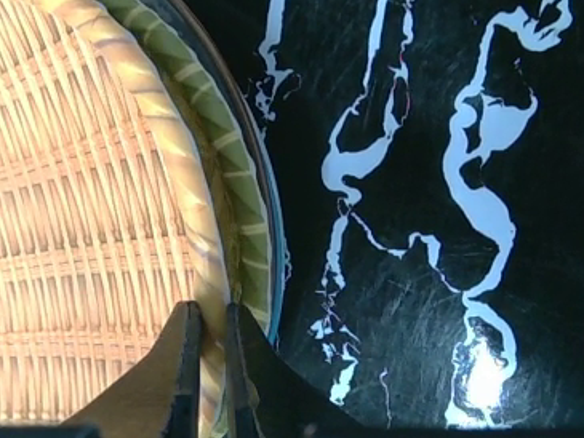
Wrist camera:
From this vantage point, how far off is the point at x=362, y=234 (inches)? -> 8.6in
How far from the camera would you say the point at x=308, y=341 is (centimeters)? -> 23.4cm
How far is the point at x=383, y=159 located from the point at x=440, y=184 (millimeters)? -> 20mm
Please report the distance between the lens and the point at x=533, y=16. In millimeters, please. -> 191mm
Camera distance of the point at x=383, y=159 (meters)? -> 0.213m
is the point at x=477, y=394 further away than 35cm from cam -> no
